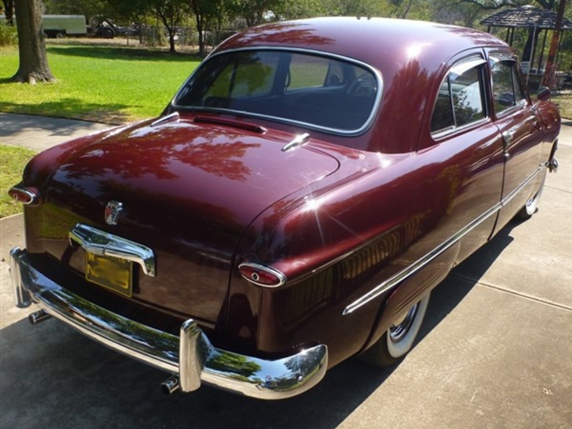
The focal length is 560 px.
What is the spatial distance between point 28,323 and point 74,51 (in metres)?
24.2

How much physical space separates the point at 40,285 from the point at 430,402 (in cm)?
204

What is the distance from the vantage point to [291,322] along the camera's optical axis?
7.23 ft

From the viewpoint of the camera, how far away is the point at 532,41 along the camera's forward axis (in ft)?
57.9

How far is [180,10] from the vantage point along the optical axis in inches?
1176

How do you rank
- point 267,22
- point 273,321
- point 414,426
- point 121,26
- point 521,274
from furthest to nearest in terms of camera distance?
point 121,26 > point 267,22 > point 521,274 > point 414,426 > point 273,321

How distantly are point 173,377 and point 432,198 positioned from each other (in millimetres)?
1573

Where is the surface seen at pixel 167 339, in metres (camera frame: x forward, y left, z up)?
(2.30, 0.48, -0.51)

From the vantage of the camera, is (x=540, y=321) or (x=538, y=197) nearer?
(x=540, y=321)

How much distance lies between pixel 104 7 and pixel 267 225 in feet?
138

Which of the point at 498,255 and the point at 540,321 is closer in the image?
the point at 540,321

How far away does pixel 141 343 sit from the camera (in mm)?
2324

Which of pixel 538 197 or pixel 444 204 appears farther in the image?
pixel 538 197

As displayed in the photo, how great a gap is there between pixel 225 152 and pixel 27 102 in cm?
888

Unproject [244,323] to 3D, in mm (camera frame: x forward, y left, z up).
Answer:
(2217, 163, -432)

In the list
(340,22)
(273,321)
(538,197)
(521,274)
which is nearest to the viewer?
(273,321)

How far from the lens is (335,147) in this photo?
2842mm

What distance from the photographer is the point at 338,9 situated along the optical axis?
1494 inches

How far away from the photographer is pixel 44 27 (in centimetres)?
3678

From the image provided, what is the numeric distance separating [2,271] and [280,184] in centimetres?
260

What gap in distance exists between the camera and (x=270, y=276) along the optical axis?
2082 mm

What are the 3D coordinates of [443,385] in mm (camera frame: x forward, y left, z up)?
(3059, -862, -933)

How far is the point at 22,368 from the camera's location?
3012 mm
